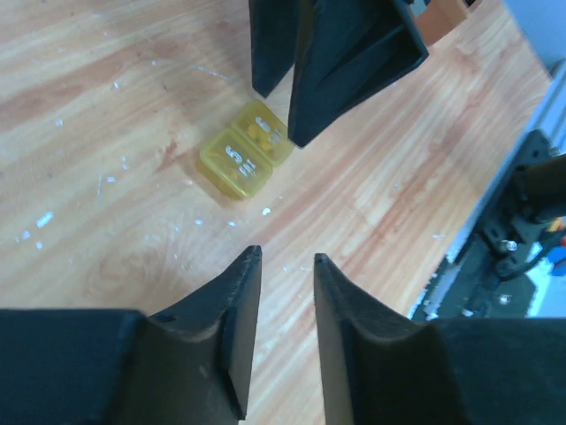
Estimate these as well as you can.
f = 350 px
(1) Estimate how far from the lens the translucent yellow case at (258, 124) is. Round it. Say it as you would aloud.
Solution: nine inches
